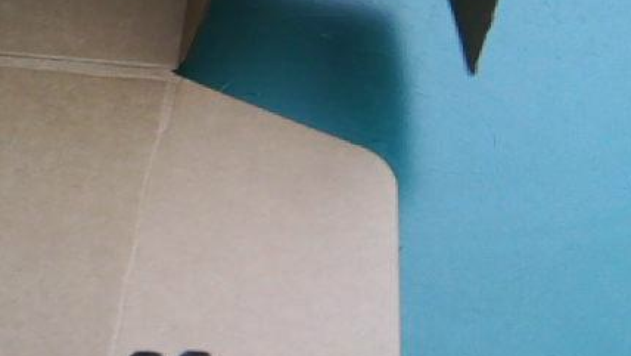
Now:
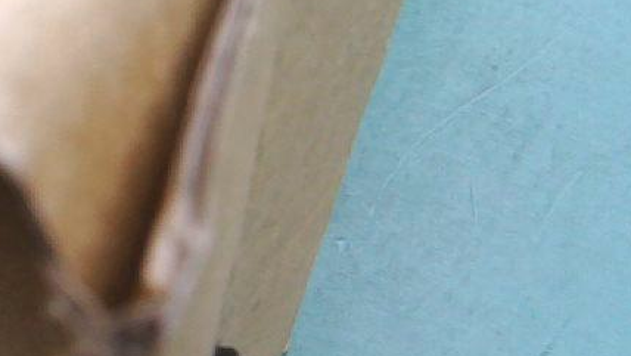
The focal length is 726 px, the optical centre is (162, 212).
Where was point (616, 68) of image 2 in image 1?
out of view
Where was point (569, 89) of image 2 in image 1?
out of view
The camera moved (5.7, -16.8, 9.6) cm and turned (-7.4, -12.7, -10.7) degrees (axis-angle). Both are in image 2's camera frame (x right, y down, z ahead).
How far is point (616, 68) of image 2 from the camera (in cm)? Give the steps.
In image 1: out of view, so can't triangulate
Estimated depth ≈ 25.1 cm
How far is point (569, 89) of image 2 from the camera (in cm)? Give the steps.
In image 1: out of view, so can't triangulate
Estimated depth ≈ 25.0 cm
